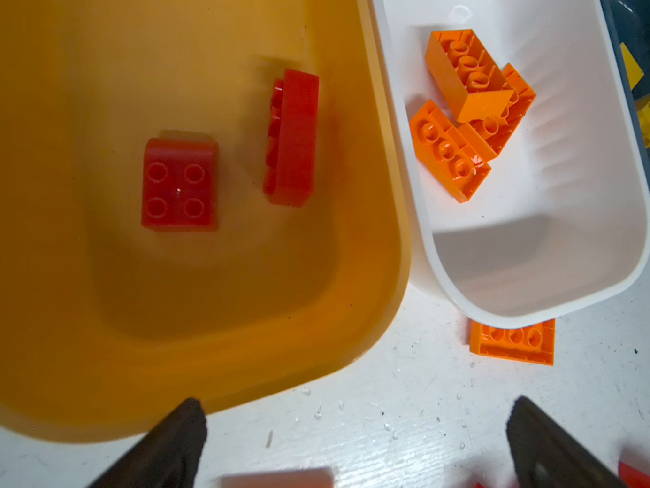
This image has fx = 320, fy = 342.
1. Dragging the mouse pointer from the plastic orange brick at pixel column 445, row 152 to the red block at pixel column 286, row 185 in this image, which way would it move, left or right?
Left
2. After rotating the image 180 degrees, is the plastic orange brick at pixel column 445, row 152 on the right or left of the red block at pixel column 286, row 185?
Left
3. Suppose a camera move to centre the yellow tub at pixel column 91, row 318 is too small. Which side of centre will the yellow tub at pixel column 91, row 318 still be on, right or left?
Left
